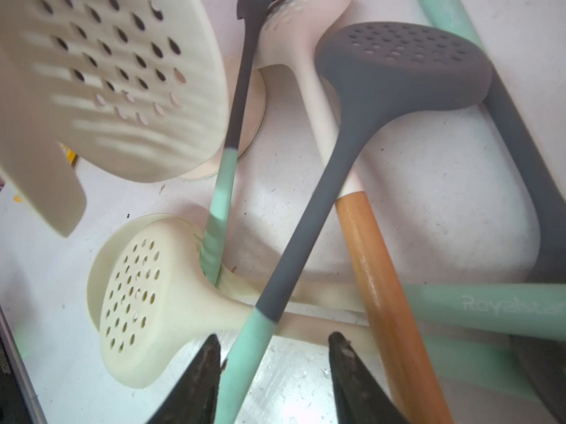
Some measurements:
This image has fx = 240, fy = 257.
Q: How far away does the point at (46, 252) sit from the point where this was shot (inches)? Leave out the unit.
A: 11.5
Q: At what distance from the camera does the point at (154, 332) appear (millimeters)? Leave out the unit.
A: 131
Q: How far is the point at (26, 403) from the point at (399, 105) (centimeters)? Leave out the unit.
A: 41.9
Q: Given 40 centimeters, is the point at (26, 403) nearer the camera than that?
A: yes
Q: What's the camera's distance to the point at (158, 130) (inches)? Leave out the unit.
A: 5.2
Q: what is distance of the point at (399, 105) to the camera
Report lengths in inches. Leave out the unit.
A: 5.2
